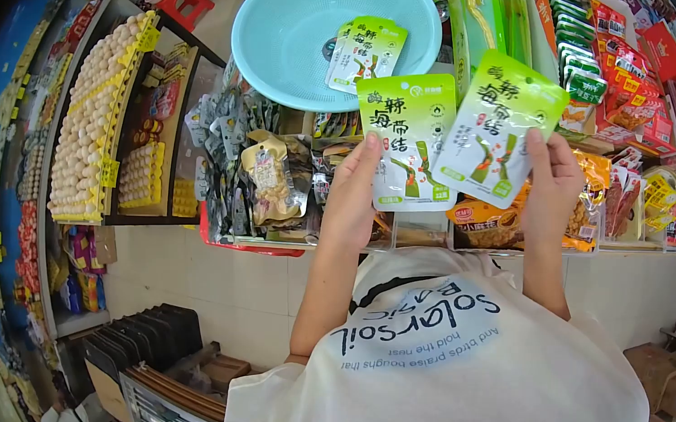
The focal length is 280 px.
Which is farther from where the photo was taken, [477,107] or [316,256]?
[316,256]

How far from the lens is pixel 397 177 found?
0.998 feet

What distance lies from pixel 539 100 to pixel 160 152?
150.0cm

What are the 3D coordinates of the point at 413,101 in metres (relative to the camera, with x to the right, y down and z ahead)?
(0.073, -0.113, 0.262)

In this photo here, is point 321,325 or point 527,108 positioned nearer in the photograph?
point 527,108

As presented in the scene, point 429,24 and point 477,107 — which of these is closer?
point 477,107

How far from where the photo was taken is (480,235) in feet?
1.334

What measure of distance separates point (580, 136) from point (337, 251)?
44.6 centimetres

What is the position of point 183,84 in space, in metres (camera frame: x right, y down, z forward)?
(-0.843, -0.684, 1.217)

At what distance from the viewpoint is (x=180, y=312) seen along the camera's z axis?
169.2 centimetres

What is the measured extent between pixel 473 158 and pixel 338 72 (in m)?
0.304

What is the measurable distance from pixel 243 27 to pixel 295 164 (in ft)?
0.914

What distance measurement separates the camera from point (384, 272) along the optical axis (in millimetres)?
464

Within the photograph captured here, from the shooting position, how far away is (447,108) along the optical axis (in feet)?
0.839

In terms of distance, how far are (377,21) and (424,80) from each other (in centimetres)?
28.7

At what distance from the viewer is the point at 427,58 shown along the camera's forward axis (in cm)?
36.7

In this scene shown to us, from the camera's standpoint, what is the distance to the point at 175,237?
1.841 meters

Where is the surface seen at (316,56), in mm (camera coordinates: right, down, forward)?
(-48, -285, 458)

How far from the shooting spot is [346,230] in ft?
0.960

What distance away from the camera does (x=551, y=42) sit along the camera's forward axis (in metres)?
0.270

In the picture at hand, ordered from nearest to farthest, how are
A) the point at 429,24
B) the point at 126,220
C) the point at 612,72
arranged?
the point at 612,72, the point at 429,24, the point at 126,220

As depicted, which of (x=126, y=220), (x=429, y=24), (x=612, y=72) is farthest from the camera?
(x=126, y=220)

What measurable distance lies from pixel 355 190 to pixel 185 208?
64.01 inches
